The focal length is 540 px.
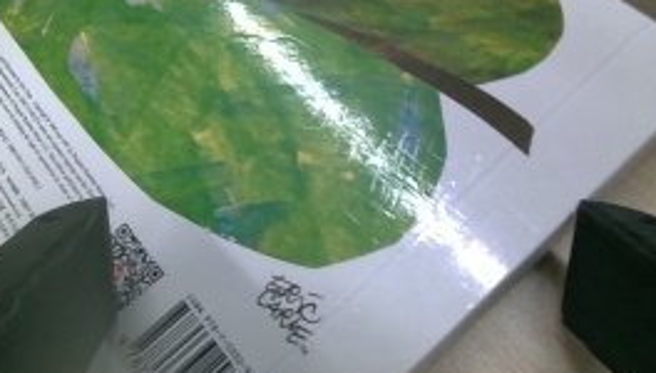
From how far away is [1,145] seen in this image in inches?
4.34

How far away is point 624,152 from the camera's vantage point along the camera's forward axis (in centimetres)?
10.5

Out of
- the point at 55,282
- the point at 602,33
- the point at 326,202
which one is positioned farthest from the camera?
the point at 602,33

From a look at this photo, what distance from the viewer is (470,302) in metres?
0.086

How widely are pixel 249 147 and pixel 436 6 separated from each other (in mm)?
51

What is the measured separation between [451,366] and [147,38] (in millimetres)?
92

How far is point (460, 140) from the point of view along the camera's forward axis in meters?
0.096

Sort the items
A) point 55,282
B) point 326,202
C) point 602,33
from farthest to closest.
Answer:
point 602,33 > point 326,202 > point 55,282

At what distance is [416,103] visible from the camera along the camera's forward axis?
0.100m

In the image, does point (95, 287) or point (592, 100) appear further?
point (592, 100)

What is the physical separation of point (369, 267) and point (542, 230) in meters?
0.028

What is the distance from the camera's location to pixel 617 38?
112mm

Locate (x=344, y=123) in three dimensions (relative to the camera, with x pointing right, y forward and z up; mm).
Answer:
(3, 99, 12)

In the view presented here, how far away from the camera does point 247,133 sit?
0.100 metres

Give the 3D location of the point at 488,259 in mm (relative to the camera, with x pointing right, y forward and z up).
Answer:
(26, 90, -12)

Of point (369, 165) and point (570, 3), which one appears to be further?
point (570, 3)

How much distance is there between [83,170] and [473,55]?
0.082m

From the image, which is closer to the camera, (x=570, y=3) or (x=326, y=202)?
(x=326, y=202)

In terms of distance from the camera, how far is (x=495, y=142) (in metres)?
0.105

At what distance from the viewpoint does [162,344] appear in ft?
0.282

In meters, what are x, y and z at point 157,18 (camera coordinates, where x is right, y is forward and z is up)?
(-0.038, 0.118, 0.037)

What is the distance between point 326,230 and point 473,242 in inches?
0.95

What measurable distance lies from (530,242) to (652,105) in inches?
1.70
